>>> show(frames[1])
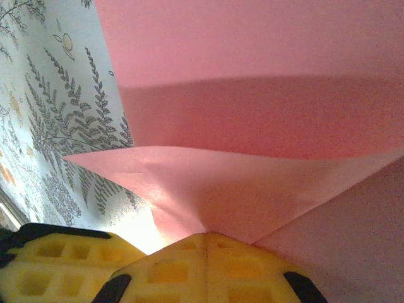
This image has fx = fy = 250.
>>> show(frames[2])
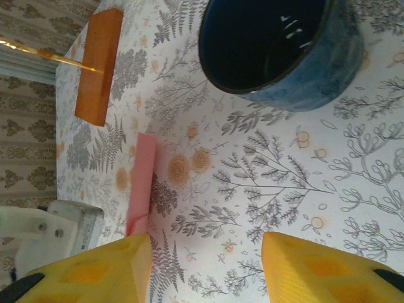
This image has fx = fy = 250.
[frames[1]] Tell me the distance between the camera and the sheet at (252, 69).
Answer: Around 5.9 cm
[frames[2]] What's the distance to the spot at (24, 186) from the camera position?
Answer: Around 66.2 cm
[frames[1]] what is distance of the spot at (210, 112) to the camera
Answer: Around 7.2 cm
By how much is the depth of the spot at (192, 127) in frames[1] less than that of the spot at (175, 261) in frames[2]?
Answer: 22.9 cm
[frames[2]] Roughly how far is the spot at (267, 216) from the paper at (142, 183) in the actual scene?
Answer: Around 17.5 cm
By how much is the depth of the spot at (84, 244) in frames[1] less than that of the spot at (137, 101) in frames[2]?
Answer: 27.9 cm
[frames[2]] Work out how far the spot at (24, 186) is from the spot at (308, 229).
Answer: Around 73.6 cm
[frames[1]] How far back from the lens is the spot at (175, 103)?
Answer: Around 8.0 cm
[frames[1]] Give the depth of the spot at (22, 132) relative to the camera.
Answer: Around 21.1 cm
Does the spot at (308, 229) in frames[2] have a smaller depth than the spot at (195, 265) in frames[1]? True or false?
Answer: False
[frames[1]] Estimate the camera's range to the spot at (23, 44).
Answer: Around 14.3 cm
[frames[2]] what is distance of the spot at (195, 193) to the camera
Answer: Around 28.9 cm
